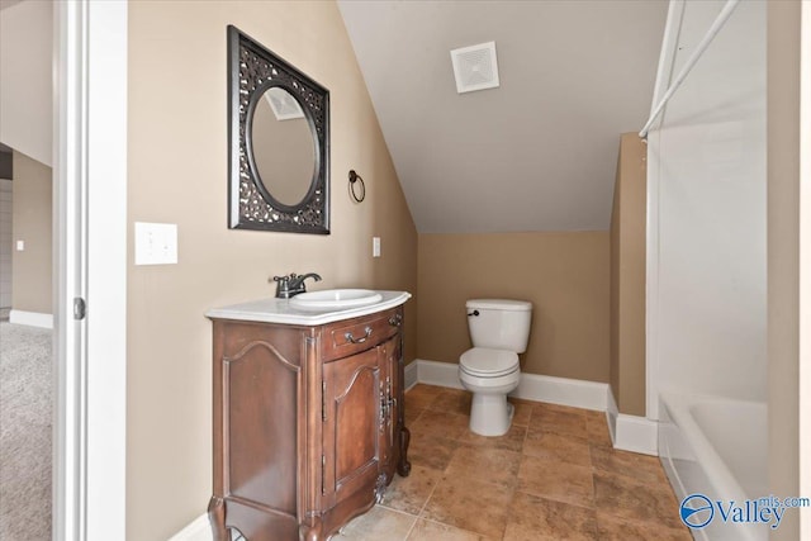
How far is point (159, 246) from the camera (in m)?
1.10
